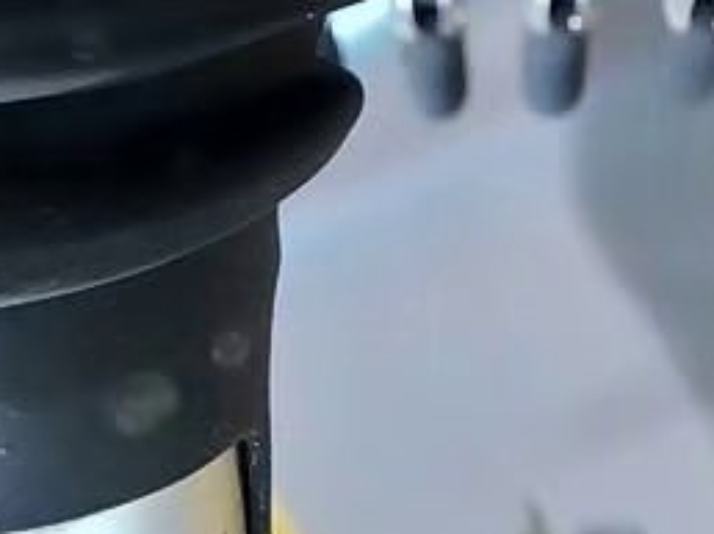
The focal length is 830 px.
**Work out how far pixel (167, 164) is from the camera's viewpoint.
A. 31 mm
B. 65 mm**
B

**please estimate depth for pixel (211, 366)
A. 55 mm
B. 81 mm**
B

**distance camera pixel (131, 369)
A. 147 mm
B. 76 mm**
B

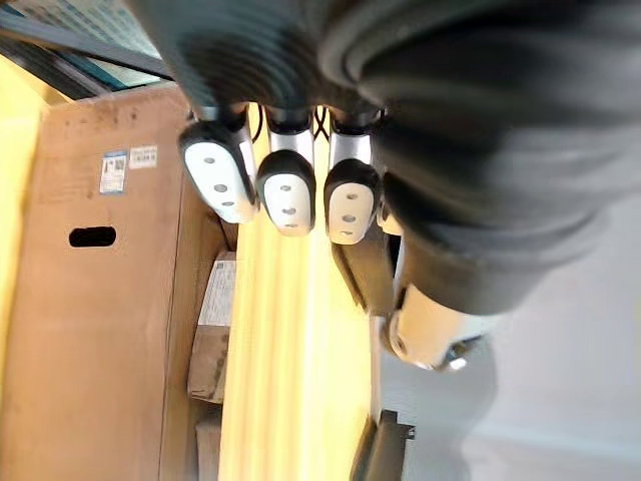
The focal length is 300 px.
**Work out how far pixel (509, 60) is from the camera's viewpoint.
A. 96 mm
B. 47 mm**
B

**please estimate depth for pixel (285, 125)
A. 63 mm
B. 105 mm
C. 174 mm
D. 290 mm**
B

**distance camera pixel (67, 295)
A. 559 mm
B. 389 mm**
B

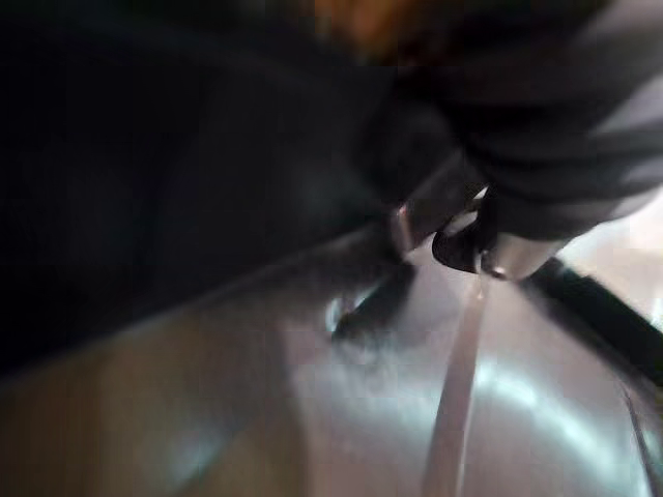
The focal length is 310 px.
**Work out how far pixel (254, 111) is from the camera's viewpoint.
A. 69 mm
B. 39 mm**
A

**please estimate depth for pixel (501, 457)
A. 76 mm
B. 40 mm**
A

**distance camera pixel (124, 63)
A. 15 mm
B. 27 mm
C. 47 mm**
C

